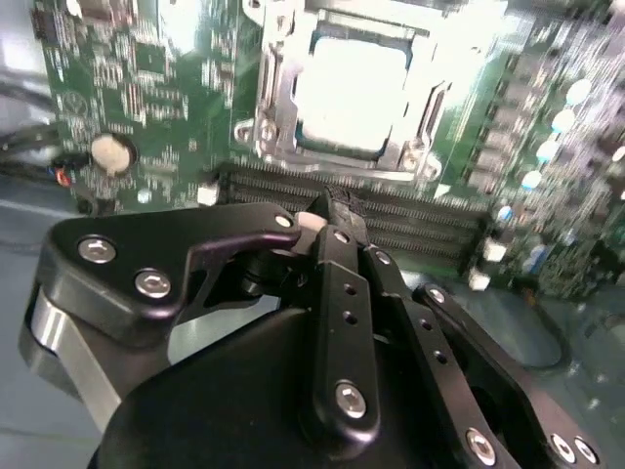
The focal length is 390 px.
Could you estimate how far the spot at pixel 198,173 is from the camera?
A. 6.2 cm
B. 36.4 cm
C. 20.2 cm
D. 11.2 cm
C. 20.2 cm
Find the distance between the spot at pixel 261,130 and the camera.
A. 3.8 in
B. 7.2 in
B. 7.2 in
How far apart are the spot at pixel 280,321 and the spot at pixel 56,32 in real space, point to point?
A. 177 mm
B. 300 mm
A. 177 mm
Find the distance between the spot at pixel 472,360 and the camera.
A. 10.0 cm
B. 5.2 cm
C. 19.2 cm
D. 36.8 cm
A. 10.0 cm
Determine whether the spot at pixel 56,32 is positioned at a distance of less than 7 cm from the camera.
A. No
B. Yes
A. No
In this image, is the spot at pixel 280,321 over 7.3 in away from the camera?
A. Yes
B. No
B. No
